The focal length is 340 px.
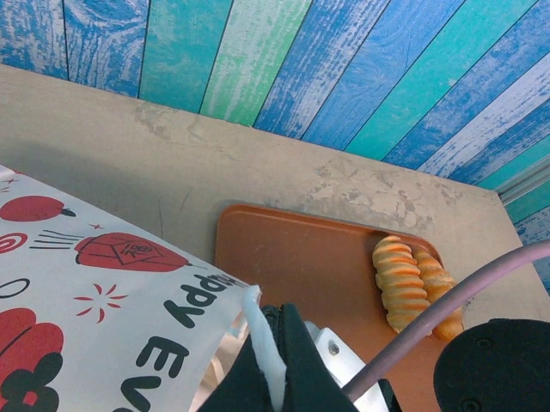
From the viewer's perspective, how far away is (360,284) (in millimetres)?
474

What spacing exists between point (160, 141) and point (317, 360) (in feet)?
1.50

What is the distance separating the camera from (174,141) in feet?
1.57

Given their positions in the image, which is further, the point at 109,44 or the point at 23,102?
the point at 109,44

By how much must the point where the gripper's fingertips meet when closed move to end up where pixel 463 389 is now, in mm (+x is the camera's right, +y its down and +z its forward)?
(65, 31, 21)

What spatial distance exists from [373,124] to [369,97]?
63mm

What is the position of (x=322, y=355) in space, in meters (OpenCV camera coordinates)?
(0.025, 0.080, 0.178)

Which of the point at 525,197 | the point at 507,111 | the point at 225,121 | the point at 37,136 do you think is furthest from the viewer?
the point at 525,197

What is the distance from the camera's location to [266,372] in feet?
0.20

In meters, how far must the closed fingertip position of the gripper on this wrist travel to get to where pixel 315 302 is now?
0.35

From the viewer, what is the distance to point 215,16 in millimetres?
431

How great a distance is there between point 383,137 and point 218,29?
360mm

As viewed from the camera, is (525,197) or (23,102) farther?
(525,197)

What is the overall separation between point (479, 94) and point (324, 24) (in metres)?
0.31

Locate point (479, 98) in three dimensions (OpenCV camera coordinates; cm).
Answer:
(35.5, -18.9, 58.0)

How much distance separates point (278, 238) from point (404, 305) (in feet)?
0.62

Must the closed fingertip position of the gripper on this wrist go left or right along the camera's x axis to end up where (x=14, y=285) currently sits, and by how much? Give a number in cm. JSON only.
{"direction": "left", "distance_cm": 12.3}

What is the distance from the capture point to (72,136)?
1.372 feet

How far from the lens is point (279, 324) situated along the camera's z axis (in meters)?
0.08

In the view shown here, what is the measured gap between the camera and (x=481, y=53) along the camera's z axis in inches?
20.01

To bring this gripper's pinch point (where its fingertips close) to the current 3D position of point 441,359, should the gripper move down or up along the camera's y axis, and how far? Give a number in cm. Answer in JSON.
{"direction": "down", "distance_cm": 2.6}

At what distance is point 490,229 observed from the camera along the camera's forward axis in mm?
691

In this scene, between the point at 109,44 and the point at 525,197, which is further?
the point at 525,197

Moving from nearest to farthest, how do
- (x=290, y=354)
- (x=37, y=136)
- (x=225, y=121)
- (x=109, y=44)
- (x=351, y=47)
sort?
(x=290, y=354), (x=37, y=136), (x=109, y=44), (x=351, y=47), (x=225, y=121)

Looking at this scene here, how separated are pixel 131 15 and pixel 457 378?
0.49 metres

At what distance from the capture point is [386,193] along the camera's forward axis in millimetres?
612

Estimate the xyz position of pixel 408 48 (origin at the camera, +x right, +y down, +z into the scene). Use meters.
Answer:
(0.195, -0.234, 0.492)
